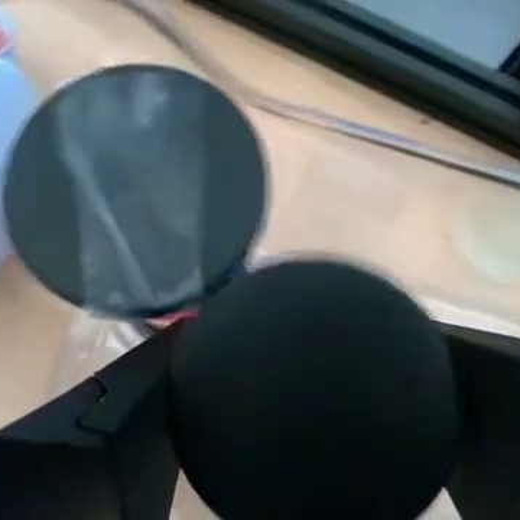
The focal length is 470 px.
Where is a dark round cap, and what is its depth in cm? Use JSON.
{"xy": [135, 194], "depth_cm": 8.2}
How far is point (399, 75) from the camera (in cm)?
20.0
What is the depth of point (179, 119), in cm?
8.5
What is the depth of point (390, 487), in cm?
6.6
